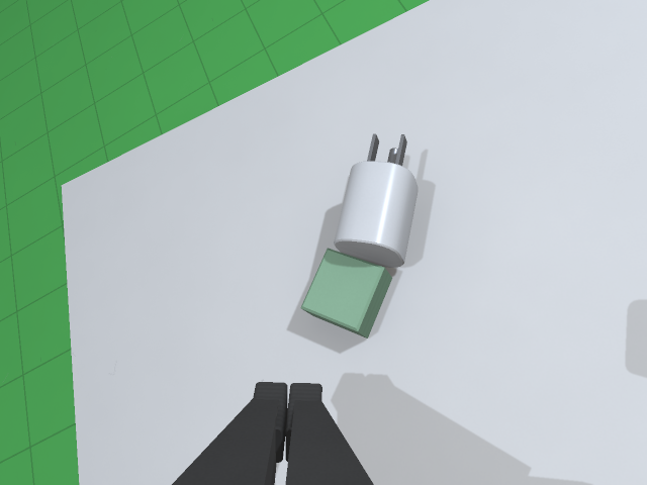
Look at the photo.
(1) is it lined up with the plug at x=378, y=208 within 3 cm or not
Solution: no
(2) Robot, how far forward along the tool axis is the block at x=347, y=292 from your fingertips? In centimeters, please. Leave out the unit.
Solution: 4.7
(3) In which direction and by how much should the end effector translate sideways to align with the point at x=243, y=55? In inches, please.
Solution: 1.5 left
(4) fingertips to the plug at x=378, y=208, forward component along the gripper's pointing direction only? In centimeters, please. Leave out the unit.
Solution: 5.4
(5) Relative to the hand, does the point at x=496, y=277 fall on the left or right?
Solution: right
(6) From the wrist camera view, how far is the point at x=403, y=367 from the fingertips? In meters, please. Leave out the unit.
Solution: 0.058
